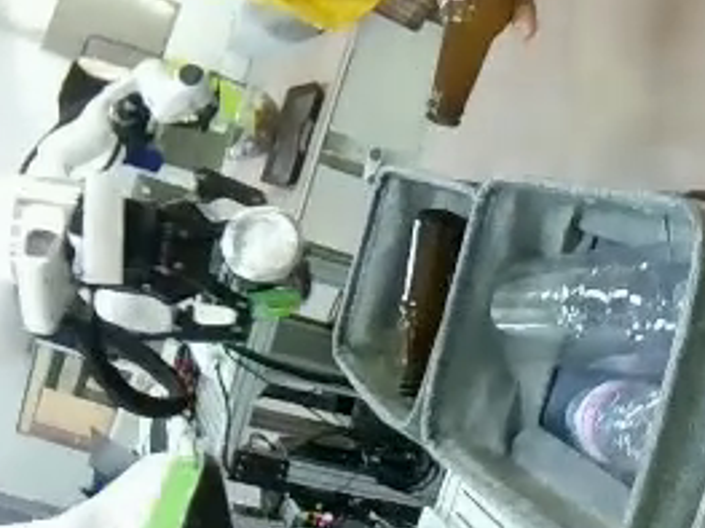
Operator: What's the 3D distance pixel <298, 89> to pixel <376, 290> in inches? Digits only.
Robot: 59.6
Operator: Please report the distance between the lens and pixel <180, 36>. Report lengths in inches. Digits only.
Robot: 230.9
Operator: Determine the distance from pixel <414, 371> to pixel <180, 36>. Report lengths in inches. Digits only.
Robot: 206.8
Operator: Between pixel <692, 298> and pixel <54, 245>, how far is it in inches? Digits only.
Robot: 17.9
